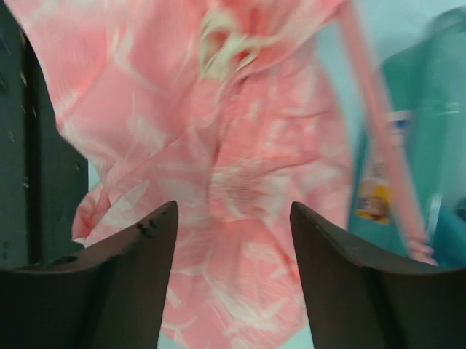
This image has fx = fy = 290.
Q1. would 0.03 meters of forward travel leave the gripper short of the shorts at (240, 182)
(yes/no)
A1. yes

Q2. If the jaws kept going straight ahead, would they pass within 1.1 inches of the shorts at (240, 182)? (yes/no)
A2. no

